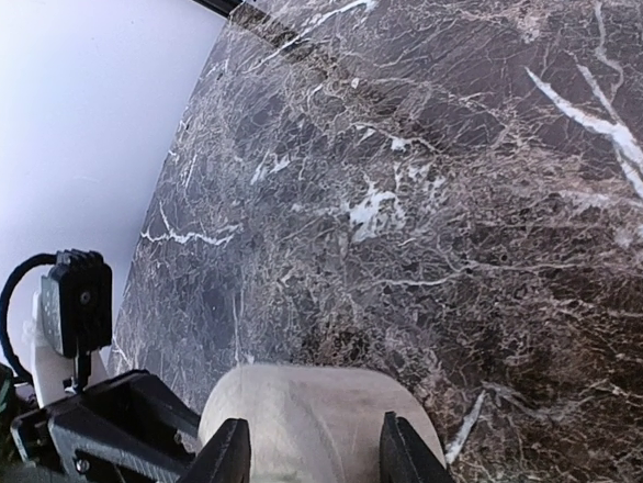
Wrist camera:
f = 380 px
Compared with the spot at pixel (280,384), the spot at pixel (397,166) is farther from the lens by 2.2 inches.
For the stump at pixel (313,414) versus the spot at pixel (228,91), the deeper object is the spot at pixel (228,91).
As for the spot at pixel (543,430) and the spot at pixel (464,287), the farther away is the spot at pixel (464,287).
